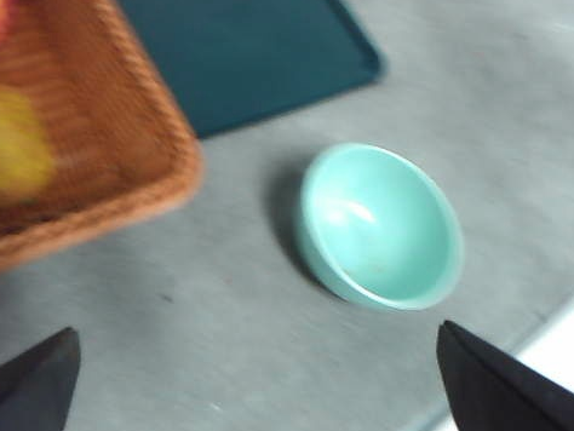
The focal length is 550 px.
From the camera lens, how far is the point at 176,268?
36.2cm

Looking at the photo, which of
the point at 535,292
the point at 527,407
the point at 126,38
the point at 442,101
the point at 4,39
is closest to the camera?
the point at 527,407

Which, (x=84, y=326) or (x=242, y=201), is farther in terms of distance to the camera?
(x=242, y=201)

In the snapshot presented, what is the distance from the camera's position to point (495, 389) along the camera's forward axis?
9.8 centimetres

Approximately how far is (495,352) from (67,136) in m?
0.322

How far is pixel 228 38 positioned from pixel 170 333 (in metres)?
0.258

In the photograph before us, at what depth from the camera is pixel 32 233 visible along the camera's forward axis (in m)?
0.271

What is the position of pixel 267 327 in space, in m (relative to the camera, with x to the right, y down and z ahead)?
(-0.014, 0.076, 0.373)

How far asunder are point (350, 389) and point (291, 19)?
32.9 centimetres

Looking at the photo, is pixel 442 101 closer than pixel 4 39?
No

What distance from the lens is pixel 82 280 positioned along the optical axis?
1.093ft

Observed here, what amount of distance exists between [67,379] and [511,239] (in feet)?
1.536

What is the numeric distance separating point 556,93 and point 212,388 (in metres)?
0.529

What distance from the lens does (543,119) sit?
2.010ft

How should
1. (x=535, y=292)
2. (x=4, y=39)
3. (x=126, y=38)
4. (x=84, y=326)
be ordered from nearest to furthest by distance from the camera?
(x=84, y=326)
(x=126, y=38)
(x=4, y=39)
(x=535, y=292)

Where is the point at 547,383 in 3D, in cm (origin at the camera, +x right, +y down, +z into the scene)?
(4.4, 2.8, 9.6)

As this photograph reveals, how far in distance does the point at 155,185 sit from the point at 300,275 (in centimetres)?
13.8

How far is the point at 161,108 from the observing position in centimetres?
33.4

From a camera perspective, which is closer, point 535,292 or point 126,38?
point 126,38

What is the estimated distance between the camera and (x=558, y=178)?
0.578 m

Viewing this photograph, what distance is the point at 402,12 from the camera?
1.938 ft

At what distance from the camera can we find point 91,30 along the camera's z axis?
0.354 metres

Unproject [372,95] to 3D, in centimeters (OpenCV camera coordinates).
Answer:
(7.9, -11.3, 51.6)
